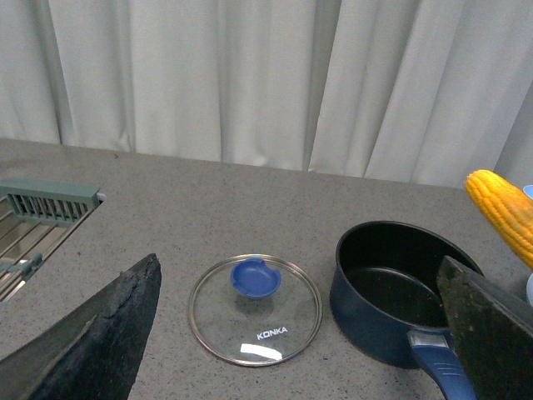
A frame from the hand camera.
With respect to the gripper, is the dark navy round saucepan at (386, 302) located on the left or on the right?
Looks like right.
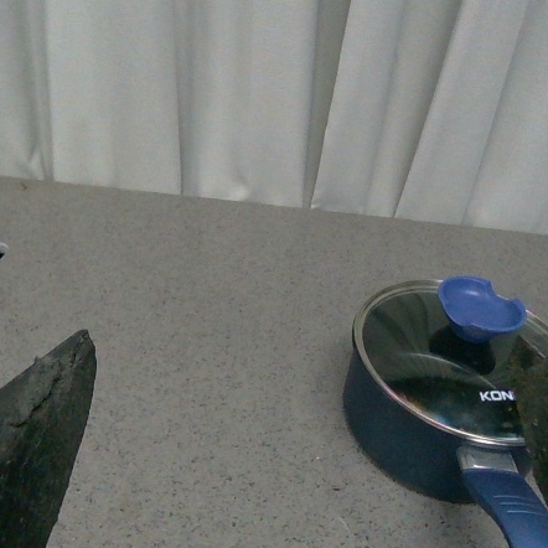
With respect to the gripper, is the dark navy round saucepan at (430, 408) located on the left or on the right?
Looks like right.
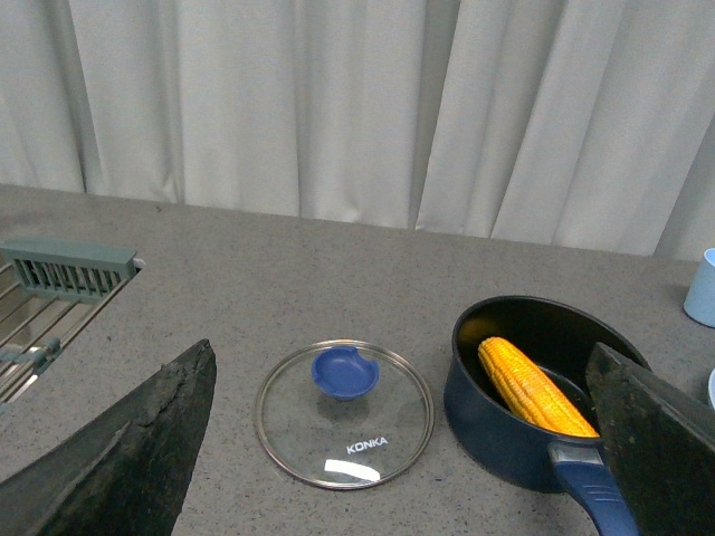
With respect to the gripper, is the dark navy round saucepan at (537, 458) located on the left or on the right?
Looks like right.
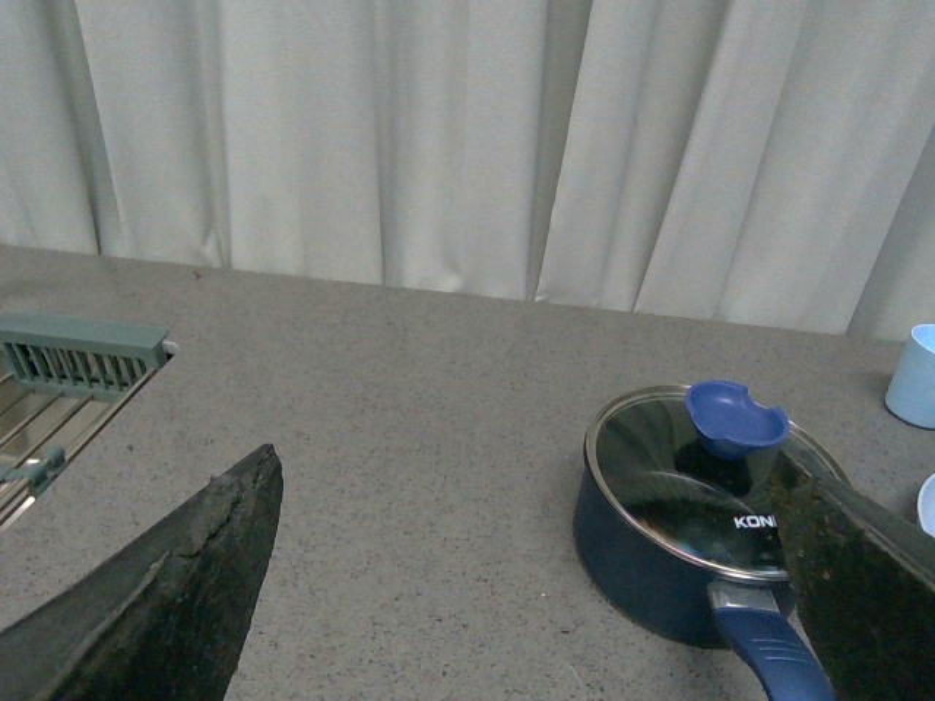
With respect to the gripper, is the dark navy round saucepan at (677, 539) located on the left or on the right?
Looks like right.
